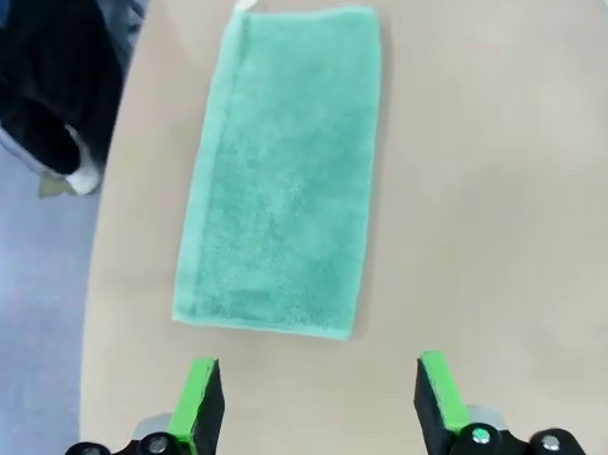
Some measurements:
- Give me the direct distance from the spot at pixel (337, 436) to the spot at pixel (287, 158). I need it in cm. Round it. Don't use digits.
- Twenty-seven centimetres
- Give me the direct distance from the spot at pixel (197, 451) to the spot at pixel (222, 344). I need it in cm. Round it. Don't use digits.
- Thirty-one centimetres
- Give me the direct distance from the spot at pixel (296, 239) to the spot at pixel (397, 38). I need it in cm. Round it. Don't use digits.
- Twenty-five centimetres
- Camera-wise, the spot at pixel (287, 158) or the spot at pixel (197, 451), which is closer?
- The spot at pixel (197, 451)
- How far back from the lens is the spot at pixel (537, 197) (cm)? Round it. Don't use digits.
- Forty centimetres
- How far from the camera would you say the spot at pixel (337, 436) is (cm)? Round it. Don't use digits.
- Thirty-eight centimetres
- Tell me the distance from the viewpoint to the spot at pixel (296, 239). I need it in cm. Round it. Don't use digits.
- Forty-two centimetres
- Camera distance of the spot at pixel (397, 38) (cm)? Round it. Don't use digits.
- Forty-six centimetres
